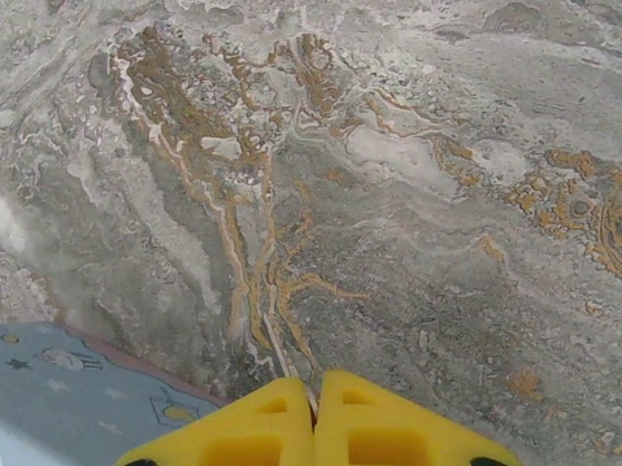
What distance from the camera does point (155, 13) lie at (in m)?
0.20

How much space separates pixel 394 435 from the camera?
0.240 ft

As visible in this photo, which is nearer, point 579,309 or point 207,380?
point 579,309

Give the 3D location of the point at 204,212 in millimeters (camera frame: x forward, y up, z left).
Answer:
(178, 7, 37)

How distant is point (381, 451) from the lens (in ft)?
0.24

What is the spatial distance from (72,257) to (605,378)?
0.589ft

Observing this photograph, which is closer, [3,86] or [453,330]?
[453,330]

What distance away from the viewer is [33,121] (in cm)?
20.4

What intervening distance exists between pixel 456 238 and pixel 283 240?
0.180 ft

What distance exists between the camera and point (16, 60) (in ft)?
0.69

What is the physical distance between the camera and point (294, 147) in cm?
17.2

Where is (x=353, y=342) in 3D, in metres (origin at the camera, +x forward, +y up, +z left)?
(0.158, -0.033, -0.013)

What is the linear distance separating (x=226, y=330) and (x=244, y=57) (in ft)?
0.32

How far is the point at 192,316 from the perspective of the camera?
0.17m

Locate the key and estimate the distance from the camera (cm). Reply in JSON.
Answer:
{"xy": [279, 348], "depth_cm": 16.4}

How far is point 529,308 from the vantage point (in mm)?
146

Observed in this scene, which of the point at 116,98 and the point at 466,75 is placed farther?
the point at 116,98

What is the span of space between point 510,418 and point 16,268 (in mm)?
182
